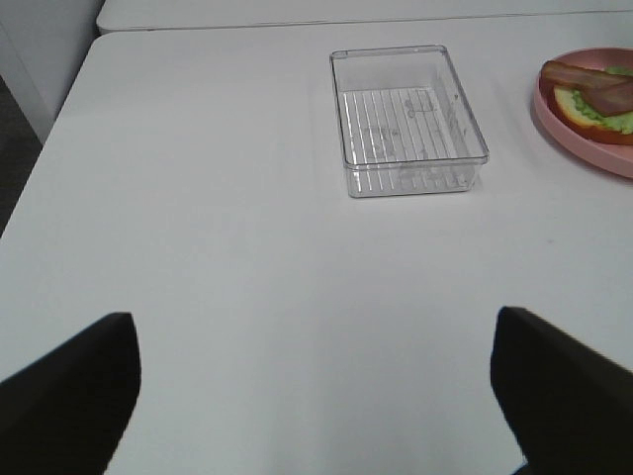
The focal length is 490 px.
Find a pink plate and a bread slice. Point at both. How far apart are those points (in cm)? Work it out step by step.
Pink plate: pixel (614, 158), depth ≈ 47.2 cm
Bread slice: pixel (587, 128), depth ≈ 50.5 cm
Gap in the image plane ≈ 3.6 cm
Depth gap = 50.5 - 47.2 = 3.3 cm
Distance = √(gap in the image plane² + depth gap²) = √(3.6² + 3.3²) = 4.9 cm
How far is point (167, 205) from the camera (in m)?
0.477
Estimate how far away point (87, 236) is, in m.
0.454
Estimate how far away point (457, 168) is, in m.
0.461
